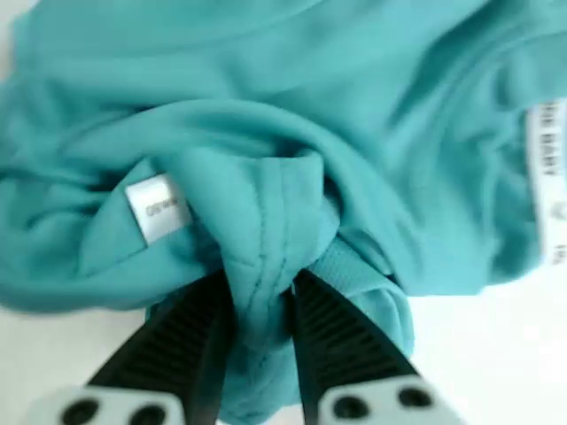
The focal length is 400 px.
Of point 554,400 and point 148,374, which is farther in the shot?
point 554,400

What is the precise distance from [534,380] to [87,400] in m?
0.150

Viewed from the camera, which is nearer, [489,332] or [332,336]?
[332,336]

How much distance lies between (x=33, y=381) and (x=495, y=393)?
17.4cm

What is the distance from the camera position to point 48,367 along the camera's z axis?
0.153 meters

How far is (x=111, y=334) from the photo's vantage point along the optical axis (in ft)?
0.482

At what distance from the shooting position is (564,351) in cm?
14.1

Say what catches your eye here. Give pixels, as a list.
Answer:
- small white label [157,207]
- teal shirt [354,132]

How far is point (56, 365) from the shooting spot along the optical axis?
6.01 inches

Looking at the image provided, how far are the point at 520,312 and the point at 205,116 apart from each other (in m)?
0.123

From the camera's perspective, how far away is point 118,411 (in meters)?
0.070

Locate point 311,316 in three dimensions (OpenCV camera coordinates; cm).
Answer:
(0.9, 2.7, 10.1)

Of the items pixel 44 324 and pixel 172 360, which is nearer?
pixel 172 360

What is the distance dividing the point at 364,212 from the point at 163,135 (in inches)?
2.52

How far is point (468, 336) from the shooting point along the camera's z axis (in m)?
0.142

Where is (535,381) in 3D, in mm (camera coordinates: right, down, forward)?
(94, 63, 145)

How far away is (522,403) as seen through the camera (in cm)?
14.8

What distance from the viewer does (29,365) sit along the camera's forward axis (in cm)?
15.4
